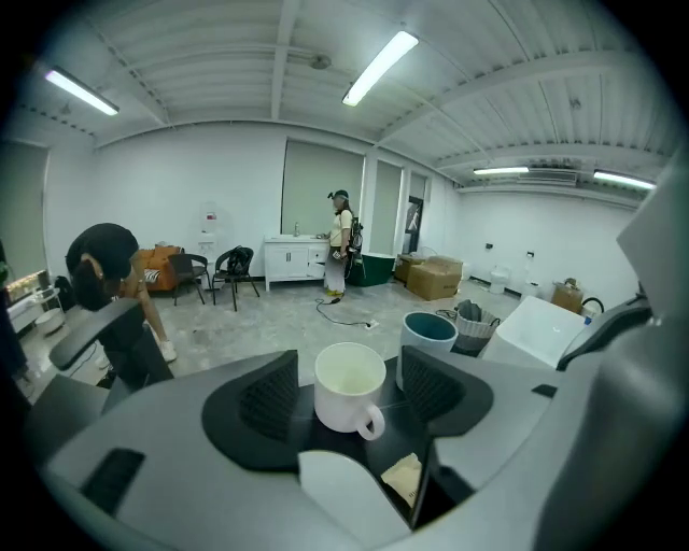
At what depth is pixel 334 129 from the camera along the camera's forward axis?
2.193m

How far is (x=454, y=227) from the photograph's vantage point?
13.570 ft

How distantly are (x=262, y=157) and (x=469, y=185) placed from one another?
5.023m

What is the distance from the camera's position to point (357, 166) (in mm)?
2857

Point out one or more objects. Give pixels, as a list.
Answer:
- cup (433, 326)
- mug (350, 386)

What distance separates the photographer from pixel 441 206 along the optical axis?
378.2 cm

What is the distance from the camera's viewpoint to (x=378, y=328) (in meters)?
1.654

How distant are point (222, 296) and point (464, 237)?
561.1 centimetres

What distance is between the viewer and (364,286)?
2.778 meters

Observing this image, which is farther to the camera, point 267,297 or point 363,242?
point 363,242

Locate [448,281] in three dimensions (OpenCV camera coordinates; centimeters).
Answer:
(167.8, 13.4, 242.3)

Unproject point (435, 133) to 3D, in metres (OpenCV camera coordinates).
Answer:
(1.544, -2.419, 2.093)

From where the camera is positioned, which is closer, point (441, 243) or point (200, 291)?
point (200, 291)

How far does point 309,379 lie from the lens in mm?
1015

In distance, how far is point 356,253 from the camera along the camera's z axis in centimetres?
219.9

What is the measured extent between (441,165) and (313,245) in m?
3.387

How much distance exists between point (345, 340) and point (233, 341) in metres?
1.020

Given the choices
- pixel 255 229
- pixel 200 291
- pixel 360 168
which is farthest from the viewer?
pixel 360 168
